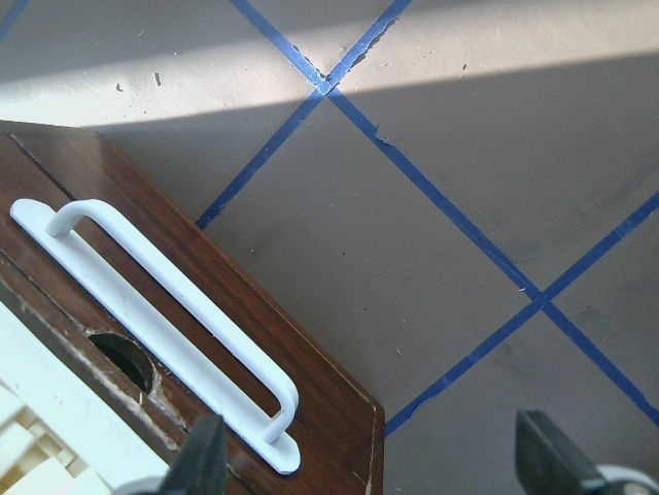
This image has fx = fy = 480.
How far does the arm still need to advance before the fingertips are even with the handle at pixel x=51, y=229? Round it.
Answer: About 10 cm
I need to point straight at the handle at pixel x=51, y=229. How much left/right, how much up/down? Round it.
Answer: 16 cm to the left; 6 cm up
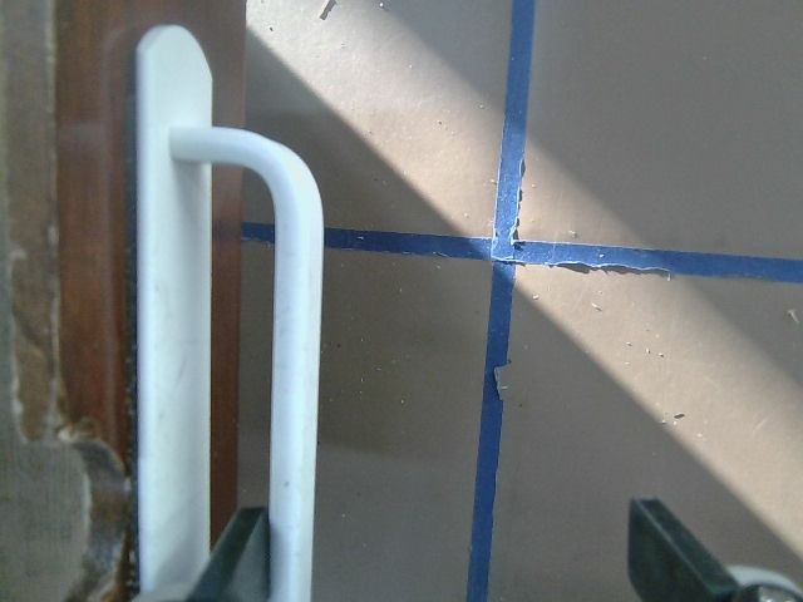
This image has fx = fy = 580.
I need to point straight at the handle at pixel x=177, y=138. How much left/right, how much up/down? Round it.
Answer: 6 cm to the left; 10 cm up
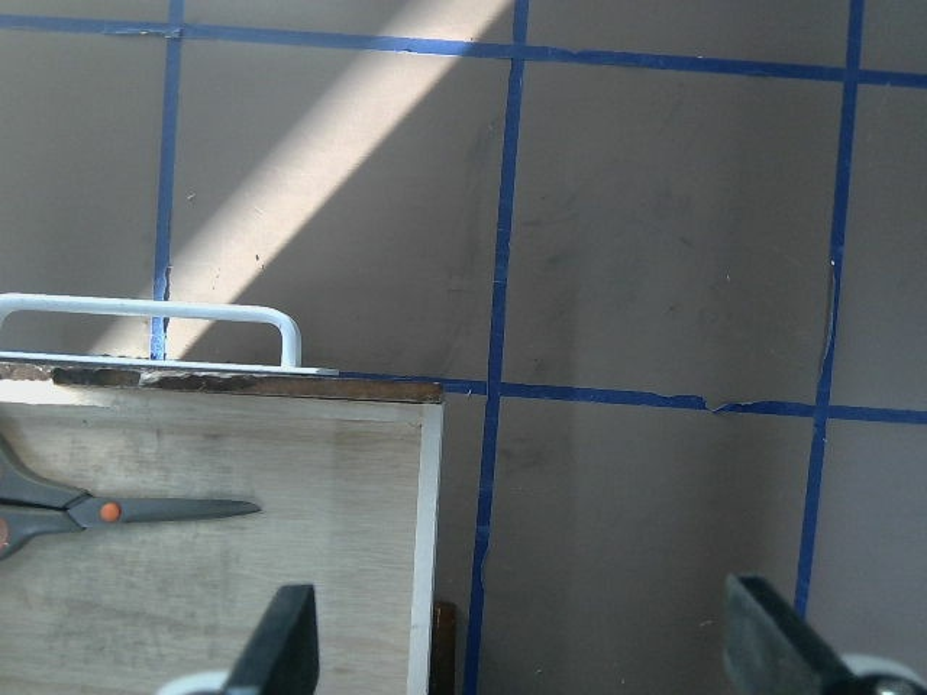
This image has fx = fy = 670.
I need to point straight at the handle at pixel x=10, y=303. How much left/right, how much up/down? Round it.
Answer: 26 cm to the left; 6 cm up
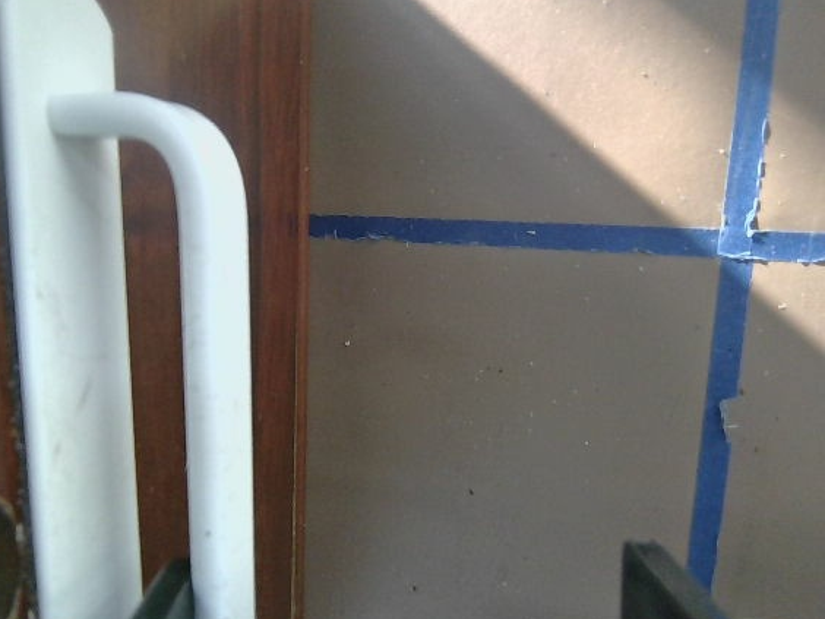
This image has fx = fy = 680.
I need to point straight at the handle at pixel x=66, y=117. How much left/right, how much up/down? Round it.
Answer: 6 cm to the left; 10 cm up
